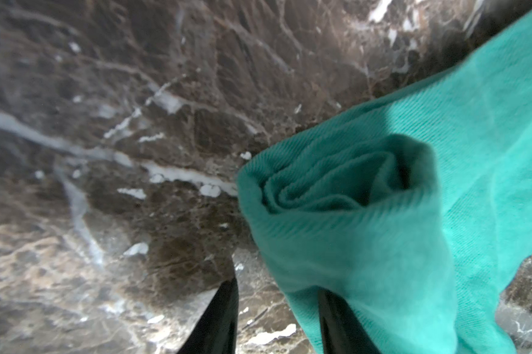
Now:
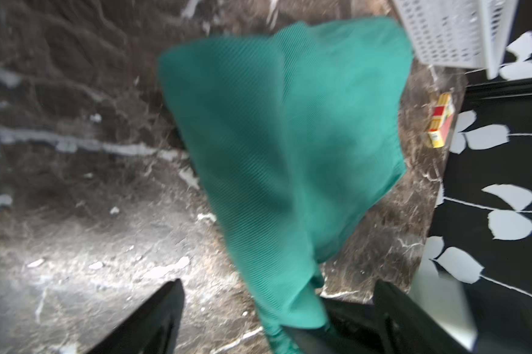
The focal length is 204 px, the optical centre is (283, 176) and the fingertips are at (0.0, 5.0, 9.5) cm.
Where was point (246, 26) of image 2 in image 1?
[437, 33]
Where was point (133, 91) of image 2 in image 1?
[291, 123]
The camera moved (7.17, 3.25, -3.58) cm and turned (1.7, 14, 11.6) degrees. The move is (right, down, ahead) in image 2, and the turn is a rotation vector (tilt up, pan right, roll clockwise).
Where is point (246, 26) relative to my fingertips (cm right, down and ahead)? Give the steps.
Same point in image 1: (437, 33)
Lens distortion: small
Without the rotation = (437, 33) rotated by (-1.7, -14, -11.6) degrees = (343, 38)
Disparity in x = 343 - 246 = 97 px
Pixels from centre = 343 - 283 = 60 px
Depth = (focal length * move right - pixels from centre * move ahead) / disparity = (204 * 7.17 - 60 * (-3.58)) / 97 = (1462.68 - (-214.8)) / 97 = 1677.48 / 97 = 17.3 cm
Right of the camera ≈ -3.2 cm
Down from the camera ≈ -12.0 cm
From the fingertips = (right, down, depth) - fingertips = (-3.2, -12.0, 17.3) - (0.0, 5.0, 9.5) = (-3.2, -17.0, 7.8) cm
Would the fingertips close on that exact spot? no
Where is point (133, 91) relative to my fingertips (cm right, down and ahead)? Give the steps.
Same point in image 1: (291, 123)
Lens distortion: small
Without the rotation = (291, 123) rotated by (-1.7, -14, -11.6) degrees = (230, 133)
Disparity in x = 230 - 133 = 97 px
Pixels from centre = 230 - 283 = -53 px
Depth = (focal length * move right - pixels from centre * move ahead) / disparity = (204 * 7.17 - (-53) * (-3.58)) / 97 = (1462.68 - 189.74) / 97 = 1272.94 / 97 = 13.1 cm
Right of the camera ≈ -9.7 cm
Down from the camera ≈ -5.2 cm
From the fingertips = (right, down, depth) - fingertips = (-9.7, -5.2, 13.1) - (0.0, 5.0, 9.5) = (-9.7, -10.2, 3.6) cm
Would the fingertips close on that exact spot? no
